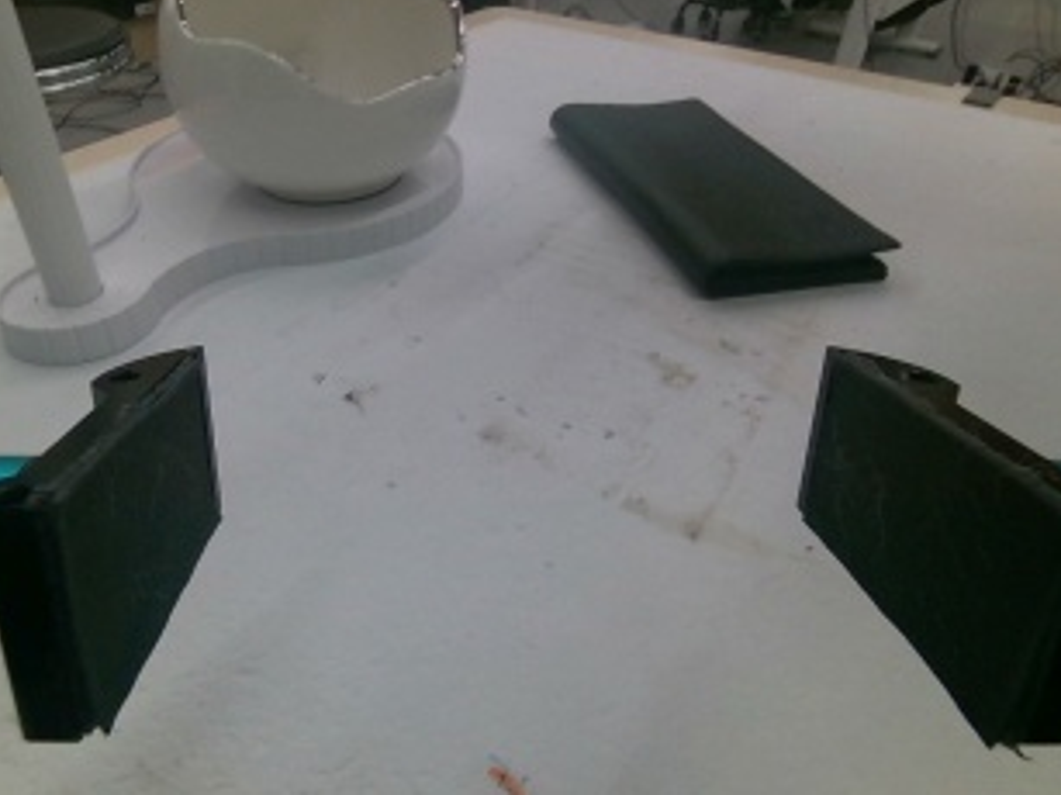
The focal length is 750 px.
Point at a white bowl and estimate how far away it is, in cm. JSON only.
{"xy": [298, 36], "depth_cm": 37.6}
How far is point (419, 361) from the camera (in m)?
0.278
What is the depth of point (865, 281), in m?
0.327
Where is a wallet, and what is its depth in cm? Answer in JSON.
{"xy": [755, 233], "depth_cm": 32.1}
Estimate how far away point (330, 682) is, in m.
0.179
